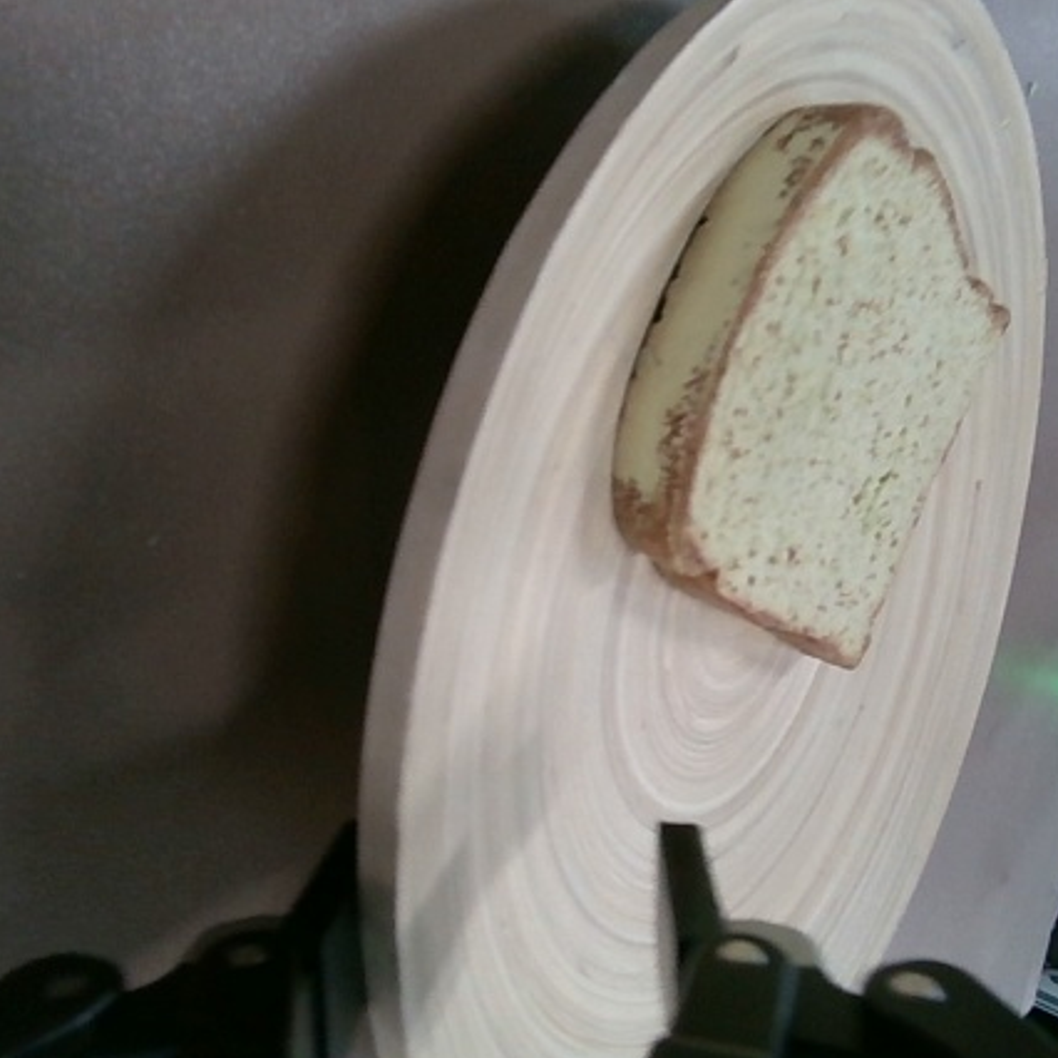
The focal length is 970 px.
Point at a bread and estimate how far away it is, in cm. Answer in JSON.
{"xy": [825, 331], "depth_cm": 19.9}
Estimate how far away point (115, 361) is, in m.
0.13
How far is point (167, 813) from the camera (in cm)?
15.2
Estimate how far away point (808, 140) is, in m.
0.18
